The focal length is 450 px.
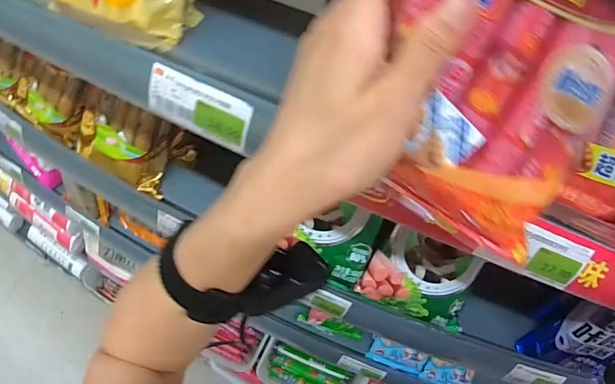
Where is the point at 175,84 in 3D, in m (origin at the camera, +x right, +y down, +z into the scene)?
(-0.092, -0.073, 0.296)

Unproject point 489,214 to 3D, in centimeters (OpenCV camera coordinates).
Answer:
(9.0, 1.3, 20.9)

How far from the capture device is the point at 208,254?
8.83 inches

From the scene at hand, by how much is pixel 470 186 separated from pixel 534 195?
33 millimetres

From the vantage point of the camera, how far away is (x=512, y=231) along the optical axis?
0.693ft

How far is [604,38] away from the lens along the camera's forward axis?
0.161 m

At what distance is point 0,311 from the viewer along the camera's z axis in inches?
49.03

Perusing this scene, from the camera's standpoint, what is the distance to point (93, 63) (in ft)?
1.019

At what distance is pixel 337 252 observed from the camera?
1.527ft

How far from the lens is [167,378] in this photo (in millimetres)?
296

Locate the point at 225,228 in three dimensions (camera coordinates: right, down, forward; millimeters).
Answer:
(-39, 18, 215)

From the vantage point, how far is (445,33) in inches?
6.80

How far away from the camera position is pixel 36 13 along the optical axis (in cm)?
30.6
